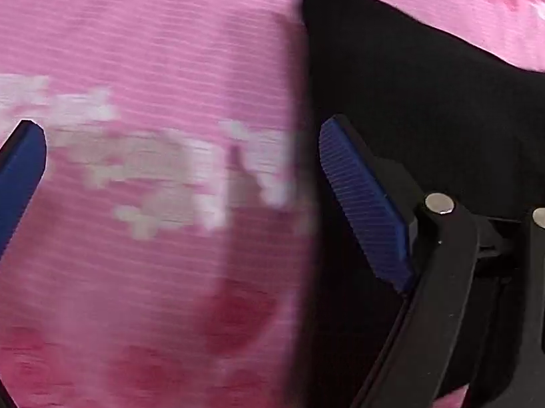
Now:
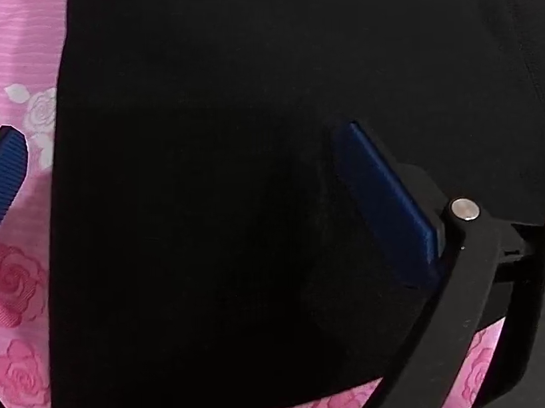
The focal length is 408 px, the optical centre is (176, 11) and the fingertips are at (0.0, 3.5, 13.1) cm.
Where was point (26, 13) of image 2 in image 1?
[232, 46]
